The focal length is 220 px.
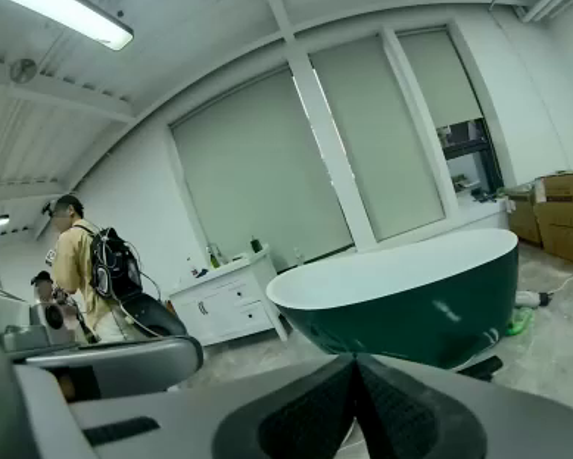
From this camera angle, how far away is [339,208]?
228.1 centimetres

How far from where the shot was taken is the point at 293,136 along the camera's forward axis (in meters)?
2.317

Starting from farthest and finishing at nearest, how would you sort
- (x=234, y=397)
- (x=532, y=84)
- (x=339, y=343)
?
(x=532, y=84) → (x=339, y=343) → (x=234, y=397)

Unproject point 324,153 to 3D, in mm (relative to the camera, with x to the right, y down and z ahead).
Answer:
(358, -765, 2166)

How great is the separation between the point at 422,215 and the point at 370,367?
93.73 inches

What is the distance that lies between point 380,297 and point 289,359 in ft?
3.998

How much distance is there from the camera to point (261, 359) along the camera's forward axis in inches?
69.03

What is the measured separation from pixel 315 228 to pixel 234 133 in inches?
55.39

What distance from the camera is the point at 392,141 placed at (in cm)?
203.6

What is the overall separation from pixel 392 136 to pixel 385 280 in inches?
62.71

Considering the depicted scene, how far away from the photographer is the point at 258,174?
246.2 centimetres

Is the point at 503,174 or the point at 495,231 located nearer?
the point at 495,231

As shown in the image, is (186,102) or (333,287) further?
(186,102)

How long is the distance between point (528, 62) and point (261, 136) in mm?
3356

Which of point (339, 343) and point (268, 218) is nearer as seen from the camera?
point (339, 343)

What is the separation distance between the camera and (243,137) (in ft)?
8.088

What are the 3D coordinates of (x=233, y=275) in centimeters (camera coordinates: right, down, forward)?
(-46.1, 39.0, 194.0)

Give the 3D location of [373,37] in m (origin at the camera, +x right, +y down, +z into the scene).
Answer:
(0.819, -2.208, 1.955)

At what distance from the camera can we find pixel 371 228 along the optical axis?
6.943 ft

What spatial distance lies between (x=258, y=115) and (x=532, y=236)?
304.9 cm

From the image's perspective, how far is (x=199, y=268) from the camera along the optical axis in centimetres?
258.0

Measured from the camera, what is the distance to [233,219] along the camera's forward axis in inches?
102.22

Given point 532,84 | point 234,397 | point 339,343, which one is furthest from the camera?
point 532,84
